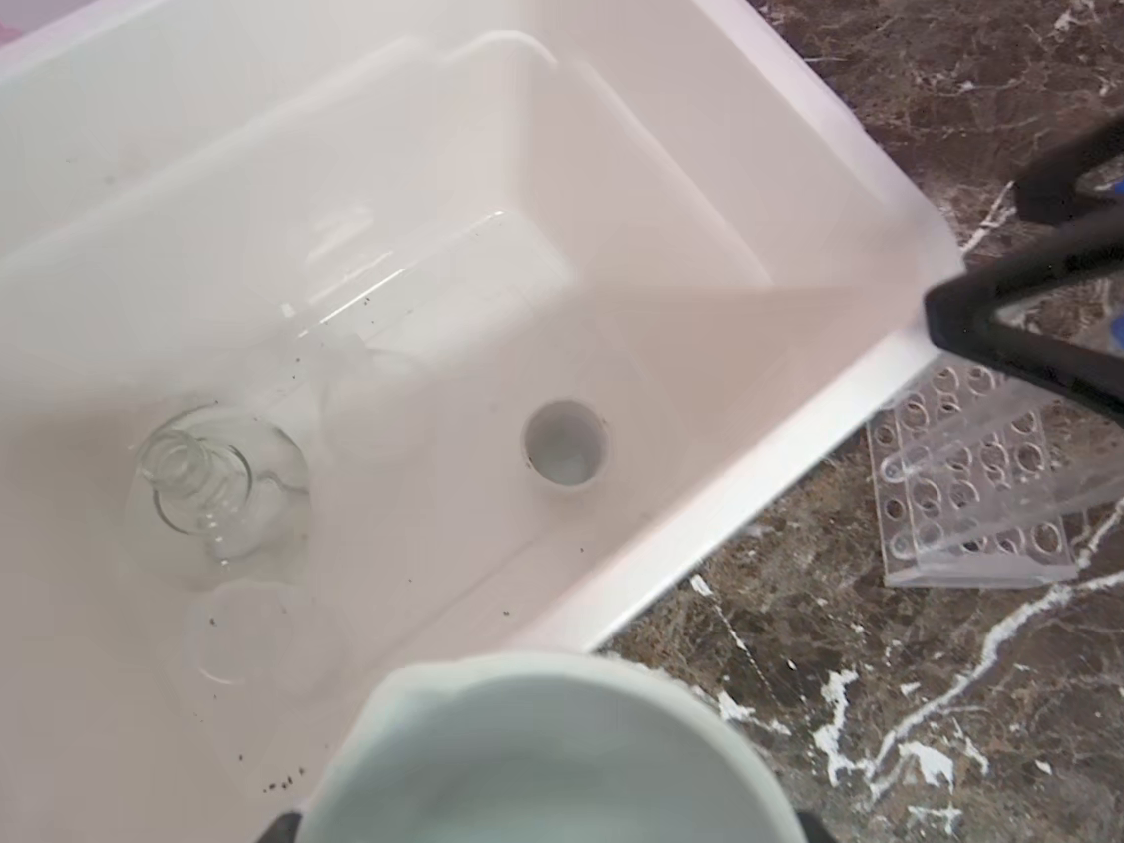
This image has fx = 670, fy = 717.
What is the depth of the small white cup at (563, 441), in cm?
35.0
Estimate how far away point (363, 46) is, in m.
0.266
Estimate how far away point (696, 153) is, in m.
0.249
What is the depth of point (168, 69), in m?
0.228
